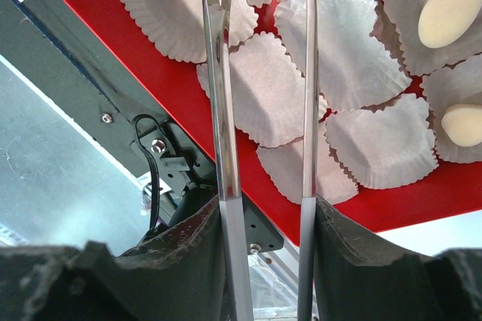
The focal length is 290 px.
Right or left: which way to slide the gripper toward the red box at (x=462, y=188)?
right
Robot, how far forward along the gripper's pointing direction is the red box at (x=462, y=188) from your fingertips in mm? Just the number.
32
